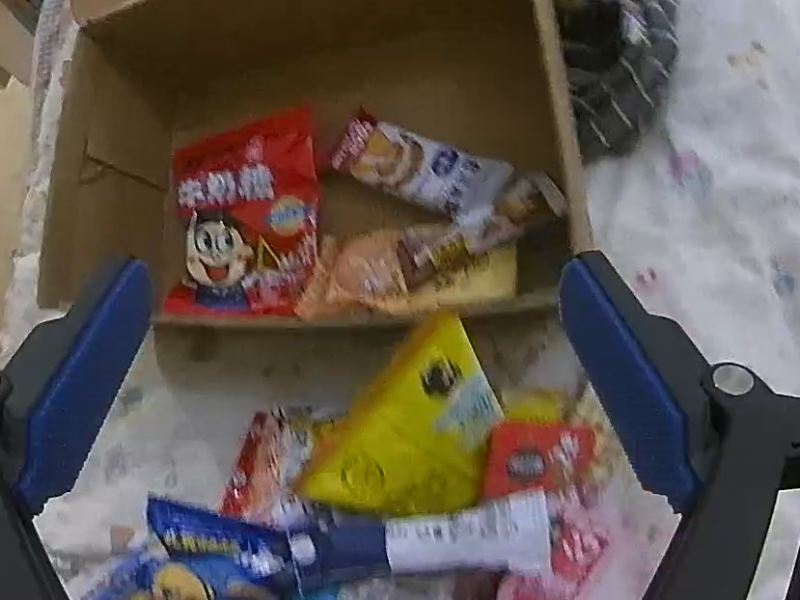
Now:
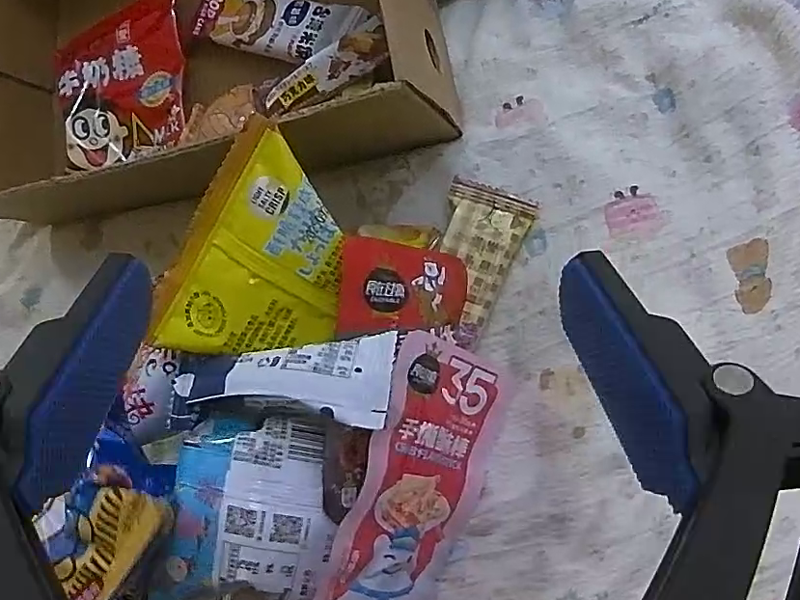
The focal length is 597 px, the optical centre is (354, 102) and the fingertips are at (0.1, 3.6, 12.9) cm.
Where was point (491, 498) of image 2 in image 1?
out of view
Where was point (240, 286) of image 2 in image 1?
[404, 456]
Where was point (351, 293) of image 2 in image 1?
[497, 463]
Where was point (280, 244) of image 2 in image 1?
[447, 423]
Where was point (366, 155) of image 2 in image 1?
[505, 315]
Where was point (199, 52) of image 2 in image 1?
[333, 182]
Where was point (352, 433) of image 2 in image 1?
[487, 584]
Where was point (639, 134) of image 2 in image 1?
[758, 317]
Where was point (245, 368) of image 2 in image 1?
[405, 535]
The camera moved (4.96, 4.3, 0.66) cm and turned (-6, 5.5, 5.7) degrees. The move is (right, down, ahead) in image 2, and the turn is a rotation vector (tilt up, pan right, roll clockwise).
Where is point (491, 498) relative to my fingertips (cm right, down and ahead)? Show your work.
In image 1: out of view, so can't triangulate
Depth by eye ≈ 17.7 cm
Right of the camera ≈ 5.0 cm
Down from the camera ≈ 14.3 cm
From the fingertips = (right, down, depth) - fingertips = (5.0, 14.3, 17.7) - (0.1, 3.6, 12.9) = (4.9, 10.7, 4.8) cm
Between the fingers? no
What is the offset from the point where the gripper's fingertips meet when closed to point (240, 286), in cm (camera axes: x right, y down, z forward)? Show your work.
In image 1: (404, 456)
Lens distortion: too large to triangulate
Depth by eye ≈ 19.5 cm
Right of the camera ≈ -3.9 cm
Down from the camera ≈ 6.3 cm
From the fingertips = (right, down, depth) - fingertips = (-3.9, 6.3, 19.5) - (0.1, 3.6, 12.9) = (-4.0, 2.7, 6.6) cm
Between the fingers? no
